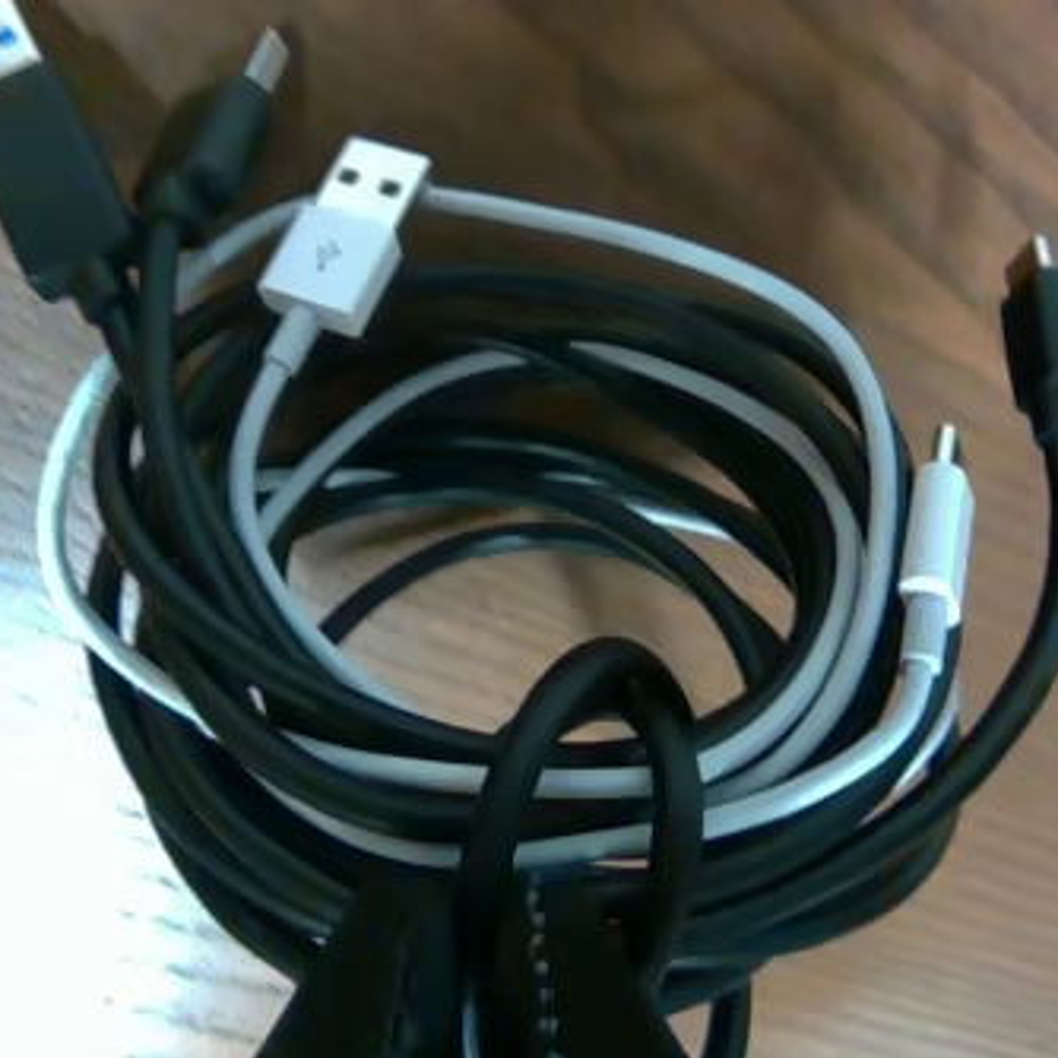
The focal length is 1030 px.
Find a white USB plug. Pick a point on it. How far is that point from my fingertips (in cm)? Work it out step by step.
Where the fingertips would meet: at (466, 935), depth: about 9.5 cm
White USB plug: at (331, 267), depth: about 13.2 cm
Ahead = object depth - fingertip depth = 13.2 - 9.5 = 3.7 cm
Right of the fingertips: about -1.8 cm
Down from the fingertips: about -7.3 cm
Total distance = sqrt(ahead^2 + right^2 + down^2) = sqrt(3.7^2 + (-1.8)^2 + (-7.3)^2) = 8.4 cm
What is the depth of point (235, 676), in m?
0.115
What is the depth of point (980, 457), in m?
0.194
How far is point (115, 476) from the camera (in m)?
0.119
